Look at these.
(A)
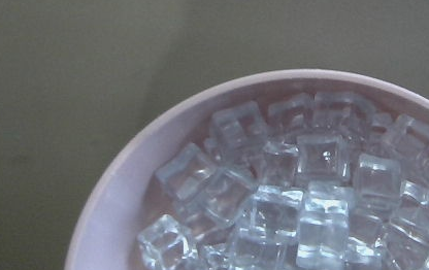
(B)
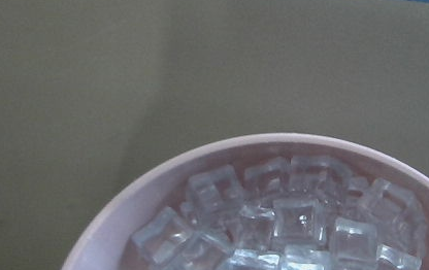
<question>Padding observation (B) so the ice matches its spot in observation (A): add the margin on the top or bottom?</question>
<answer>Bottom.</answer>
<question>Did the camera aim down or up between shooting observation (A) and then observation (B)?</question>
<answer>Up.</answer>
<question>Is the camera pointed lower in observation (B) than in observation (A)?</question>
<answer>No.</answer>
